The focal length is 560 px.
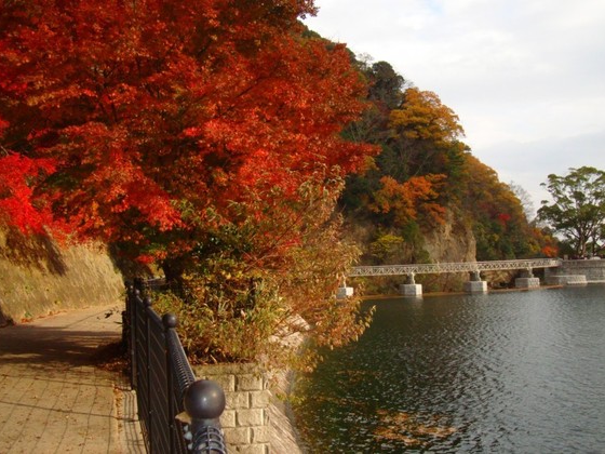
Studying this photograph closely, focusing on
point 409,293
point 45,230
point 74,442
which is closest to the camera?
point 74,442

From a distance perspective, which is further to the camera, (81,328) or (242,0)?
(81,328)

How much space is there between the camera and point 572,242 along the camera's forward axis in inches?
2575

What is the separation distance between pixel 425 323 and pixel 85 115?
23.0 metres

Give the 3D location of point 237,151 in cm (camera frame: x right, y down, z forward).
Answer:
(-97, -112, 838)

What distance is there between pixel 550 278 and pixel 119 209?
57961mm

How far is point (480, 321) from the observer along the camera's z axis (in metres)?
28.4

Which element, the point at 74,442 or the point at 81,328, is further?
the point at 81,328

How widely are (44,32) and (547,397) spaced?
1307cm

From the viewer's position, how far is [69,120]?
894 cm

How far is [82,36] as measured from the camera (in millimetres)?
8224

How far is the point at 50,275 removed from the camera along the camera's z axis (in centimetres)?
1911

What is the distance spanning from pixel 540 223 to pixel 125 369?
228 ft

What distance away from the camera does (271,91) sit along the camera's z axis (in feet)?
30.3

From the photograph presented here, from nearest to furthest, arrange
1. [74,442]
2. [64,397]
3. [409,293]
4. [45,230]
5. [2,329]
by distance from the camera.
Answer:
[74,442] < [64,397] < [2,329] < [45,230] < [409,293]

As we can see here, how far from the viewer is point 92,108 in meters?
8.67

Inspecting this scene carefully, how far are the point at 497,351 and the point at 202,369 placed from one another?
15534mm

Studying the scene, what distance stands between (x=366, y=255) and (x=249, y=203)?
47.5 metres

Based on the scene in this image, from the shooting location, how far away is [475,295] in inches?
1867

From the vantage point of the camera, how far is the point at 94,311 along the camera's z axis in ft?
64.7

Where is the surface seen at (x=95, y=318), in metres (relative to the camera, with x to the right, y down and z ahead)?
(-6.38, 2.81, 17.50)

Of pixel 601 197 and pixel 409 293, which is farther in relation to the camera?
pixel 601 197

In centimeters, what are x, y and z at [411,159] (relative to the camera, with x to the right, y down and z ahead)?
(1118, -695, 5763)
